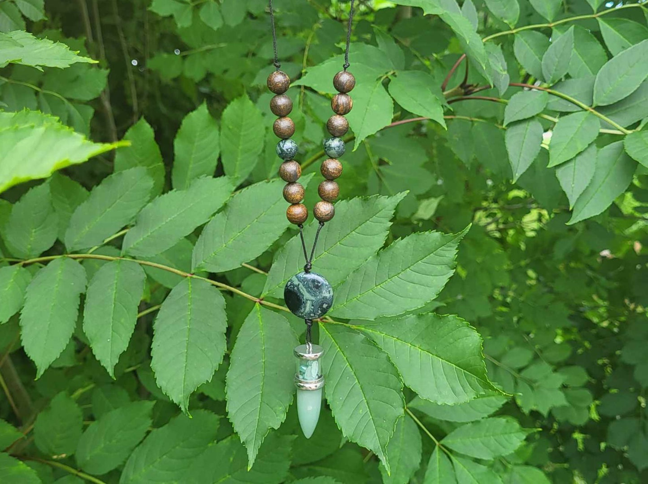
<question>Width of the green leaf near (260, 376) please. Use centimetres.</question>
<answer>around 2.5 centimetres</answer>
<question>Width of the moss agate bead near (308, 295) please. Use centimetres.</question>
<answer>around 2.0 centimetres</answer>
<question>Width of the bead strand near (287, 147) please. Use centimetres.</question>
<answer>around 0.8 centimetres</answer>
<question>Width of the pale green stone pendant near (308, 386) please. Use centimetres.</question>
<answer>around 1.1 centimetres</answer>
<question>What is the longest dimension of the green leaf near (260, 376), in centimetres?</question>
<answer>around 6.1 centimetres</answer>
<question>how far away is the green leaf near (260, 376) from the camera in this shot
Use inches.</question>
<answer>around 10.7 inches</answer>
